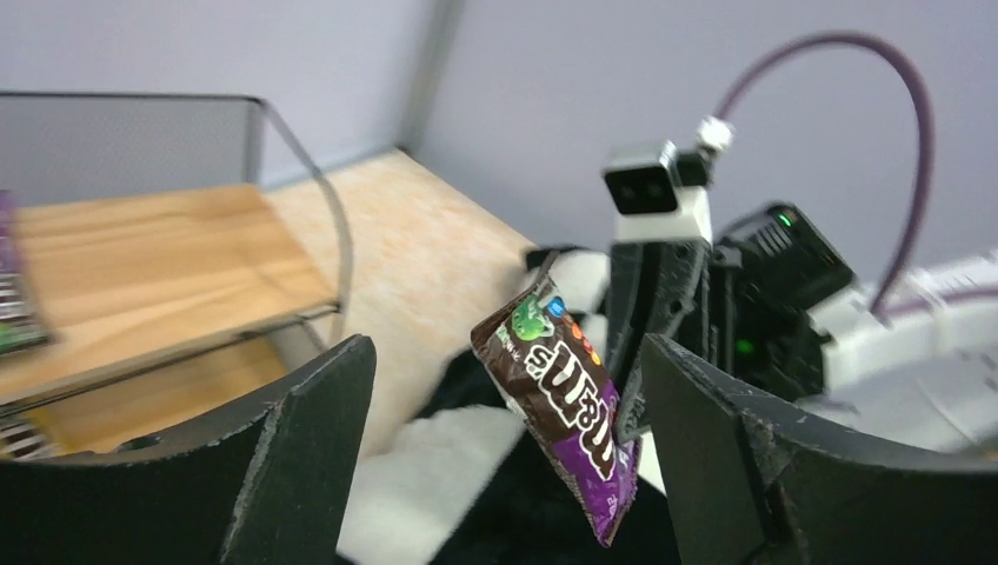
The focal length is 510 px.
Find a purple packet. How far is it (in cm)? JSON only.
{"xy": [531, 347], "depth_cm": 21.0}
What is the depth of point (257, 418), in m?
0.09
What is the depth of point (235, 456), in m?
0.07
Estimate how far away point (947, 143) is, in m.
0.60
